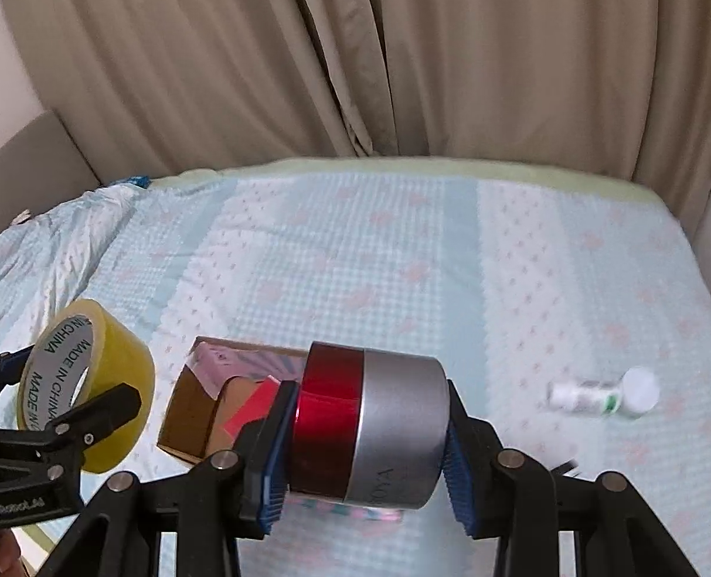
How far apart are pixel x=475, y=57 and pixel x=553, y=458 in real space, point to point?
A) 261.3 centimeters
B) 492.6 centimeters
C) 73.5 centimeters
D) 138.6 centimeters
C

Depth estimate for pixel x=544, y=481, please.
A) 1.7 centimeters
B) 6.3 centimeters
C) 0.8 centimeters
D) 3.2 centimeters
B

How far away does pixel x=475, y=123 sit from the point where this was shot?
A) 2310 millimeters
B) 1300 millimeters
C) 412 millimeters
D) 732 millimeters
D

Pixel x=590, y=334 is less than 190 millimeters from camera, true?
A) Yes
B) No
B

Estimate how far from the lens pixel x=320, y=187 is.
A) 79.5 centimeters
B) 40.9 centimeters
A

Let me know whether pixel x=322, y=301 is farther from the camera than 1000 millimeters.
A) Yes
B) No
B

